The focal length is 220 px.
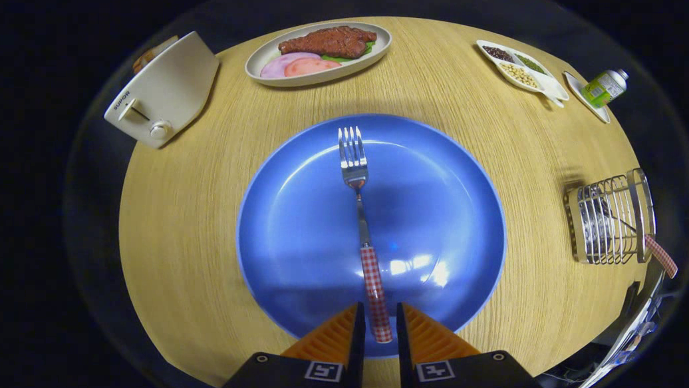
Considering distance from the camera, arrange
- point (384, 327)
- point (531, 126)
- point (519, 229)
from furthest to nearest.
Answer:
point (531, 126), point (519, 229), point (384, 327)

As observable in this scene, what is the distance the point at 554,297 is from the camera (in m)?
0.120

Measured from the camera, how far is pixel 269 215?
17.9 centimetres

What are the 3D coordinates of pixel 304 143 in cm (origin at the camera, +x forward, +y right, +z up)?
(17.8, -3.5, 4.9)

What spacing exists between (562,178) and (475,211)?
14.7 centimetres

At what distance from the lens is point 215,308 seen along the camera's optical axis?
0.172 meters

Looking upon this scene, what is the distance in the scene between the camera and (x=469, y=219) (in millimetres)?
156

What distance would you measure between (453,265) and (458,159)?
0.099m

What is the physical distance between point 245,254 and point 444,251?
16.1 centimetres

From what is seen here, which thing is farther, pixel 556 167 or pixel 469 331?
pixel 556 167

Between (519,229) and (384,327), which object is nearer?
(384,327)

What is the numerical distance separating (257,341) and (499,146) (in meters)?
0.338

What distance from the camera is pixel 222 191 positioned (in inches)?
8.02

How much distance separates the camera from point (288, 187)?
18.4cm

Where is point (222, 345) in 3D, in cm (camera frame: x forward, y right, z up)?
(15.9, -15.4, -18.4)

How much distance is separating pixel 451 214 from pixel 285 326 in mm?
169

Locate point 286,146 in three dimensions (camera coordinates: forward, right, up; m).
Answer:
(0.172, -0.049, 0.046)

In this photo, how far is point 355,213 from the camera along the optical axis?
172 millimetres

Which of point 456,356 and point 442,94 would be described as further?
point 442,94

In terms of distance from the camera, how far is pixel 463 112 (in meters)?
0.196

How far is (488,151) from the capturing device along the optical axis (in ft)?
0.587

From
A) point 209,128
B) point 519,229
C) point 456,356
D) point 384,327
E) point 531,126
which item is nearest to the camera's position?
point 456,356

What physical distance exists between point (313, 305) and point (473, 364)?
0.451ft
